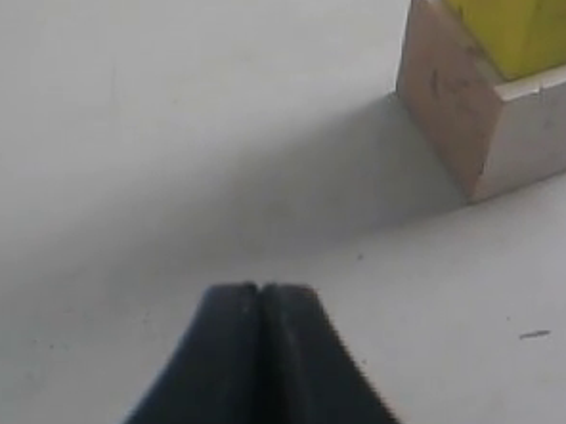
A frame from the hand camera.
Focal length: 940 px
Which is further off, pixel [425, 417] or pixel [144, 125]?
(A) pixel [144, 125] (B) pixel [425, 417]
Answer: A
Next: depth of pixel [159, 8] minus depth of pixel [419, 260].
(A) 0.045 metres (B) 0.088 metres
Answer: B
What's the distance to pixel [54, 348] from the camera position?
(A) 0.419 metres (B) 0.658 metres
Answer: A
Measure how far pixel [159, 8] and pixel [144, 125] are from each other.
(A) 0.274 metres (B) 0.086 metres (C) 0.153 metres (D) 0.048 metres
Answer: B
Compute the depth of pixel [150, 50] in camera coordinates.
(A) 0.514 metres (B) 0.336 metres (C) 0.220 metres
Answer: A
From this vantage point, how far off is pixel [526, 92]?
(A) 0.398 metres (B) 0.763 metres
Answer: A
